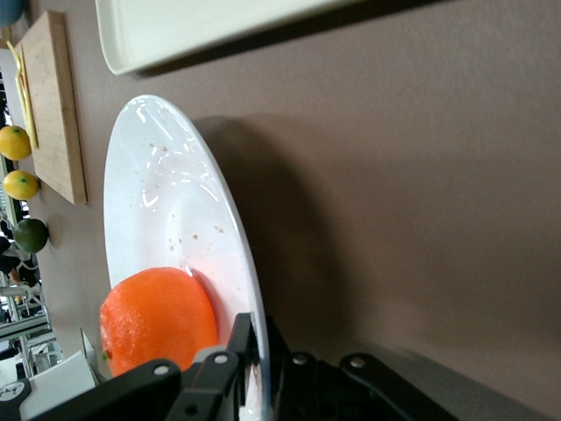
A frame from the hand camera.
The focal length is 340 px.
Question: Between the spot at pixel (386, 205) and the spot at pixel (137, 105), how much farther out is the latter in mm? Reply in plain English.
Answer: About 68 mm further away.

Question: What's the z-distance of the spot at pixel (429, 60) from the camera in mm? Reply in plain English.
Answer: 105 mm, roughly.

Question: quick check: the spot at pixel (415, 88) or the spot at pixel (214, 335) closer to cam? Reply in plain English.
Answer: That's the spot at pixel (415, 88).

Question: How far does the camera sit from the spot at pixel (502, 137) in mm? Reply in plain English.
Answer: Looks like 94 mm.

Question: Is the spot at pixel (259, 373) less than 200 mm out from the lens?
Answer: Yes

Question: How far from the spot at pixel (259, 373) is the spot at pixel (502, 137) in mm? Reply in plain English.
Answer: That's roughly 109 mm.

